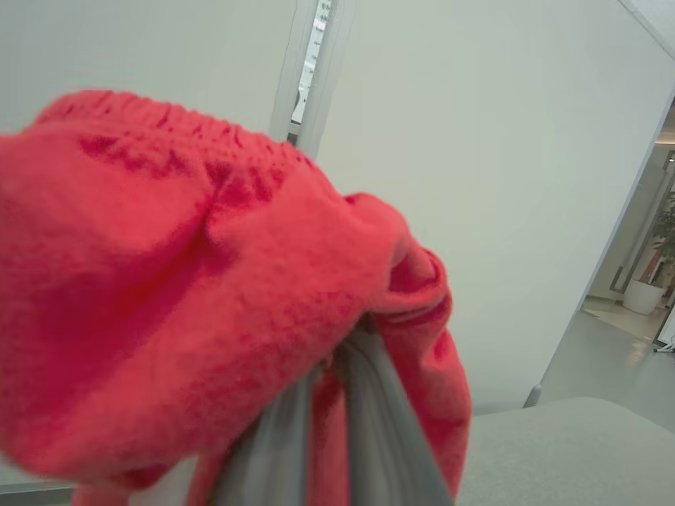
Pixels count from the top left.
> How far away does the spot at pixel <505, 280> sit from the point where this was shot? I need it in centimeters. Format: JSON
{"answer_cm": 93.1}
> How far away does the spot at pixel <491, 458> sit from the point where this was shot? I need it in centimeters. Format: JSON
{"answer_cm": 51.7}
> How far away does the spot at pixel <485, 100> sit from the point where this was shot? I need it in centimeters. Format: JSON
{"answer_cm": 71.0}
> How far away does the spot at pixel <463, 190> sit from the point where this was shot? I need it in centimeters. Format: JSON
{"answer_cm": 76.3}
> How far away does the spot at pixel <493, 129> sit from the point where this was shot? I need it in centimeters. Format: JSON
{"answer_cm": 74.3}
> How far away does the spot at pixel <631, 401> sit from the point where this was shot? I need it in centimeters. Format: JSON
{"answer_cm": 200.4}
